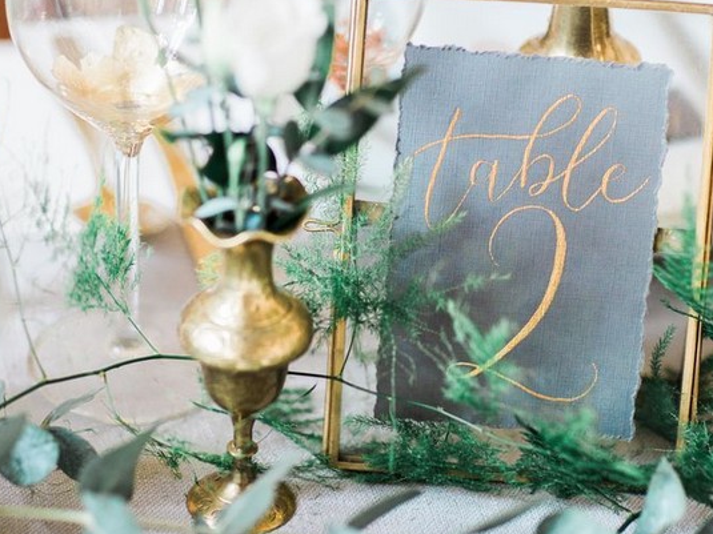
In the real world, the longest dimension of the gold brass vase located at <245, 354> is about 0.11 m.
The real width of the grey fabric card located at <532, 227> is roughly 0.09 m.
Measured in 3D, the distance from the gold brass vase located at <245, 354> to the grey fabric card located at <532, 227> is 0.12 m.
